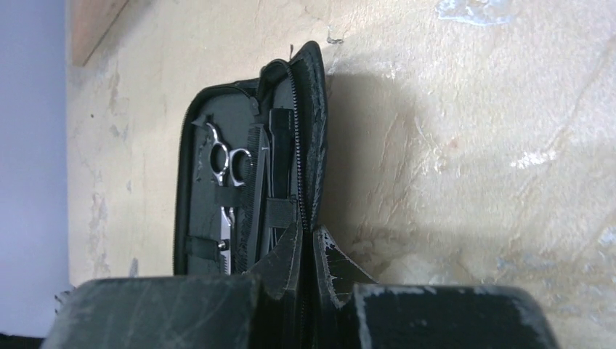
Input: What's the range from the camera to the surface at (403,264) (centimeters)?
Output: 15.8 cm.
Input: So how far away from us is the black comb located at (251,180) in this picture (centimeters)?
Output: 21.6 cm.
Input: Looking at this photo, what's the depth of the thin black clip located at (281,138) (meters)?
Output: 0.186 m.
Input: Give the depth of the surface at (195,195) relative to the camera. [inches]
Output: 10.8 in.
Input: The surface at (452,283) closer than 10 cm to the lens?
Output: No.
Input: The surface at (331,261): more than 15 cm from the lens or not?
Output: No.
